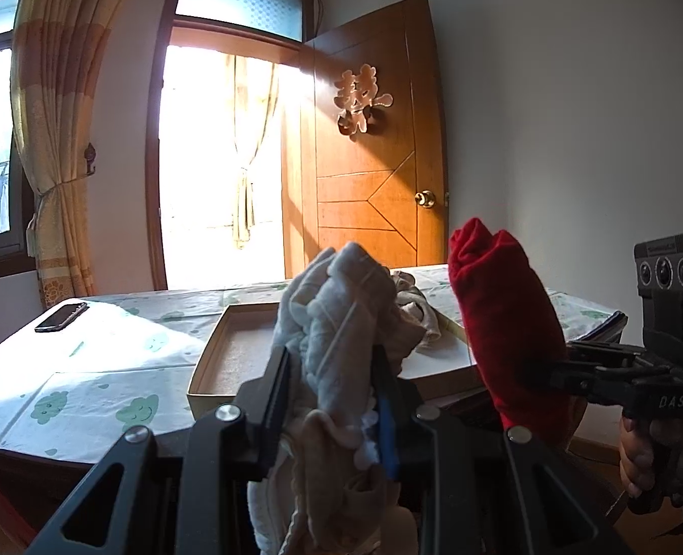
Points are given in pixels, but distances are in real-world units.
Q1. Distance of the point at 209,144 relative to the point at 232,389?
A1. Looks like 2887 millimetres.

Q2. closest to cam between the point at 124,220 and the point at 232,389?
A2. The point at 232,389 is in front.

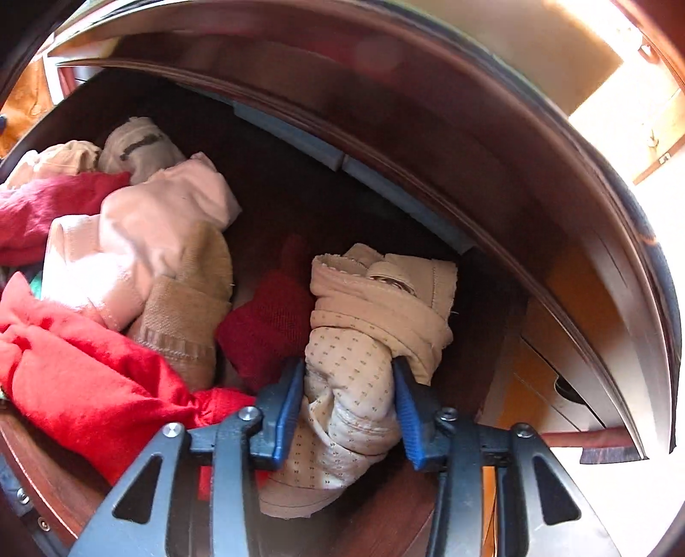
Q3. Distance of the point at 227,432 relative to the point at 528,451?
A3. Looks like 92 millimetres.

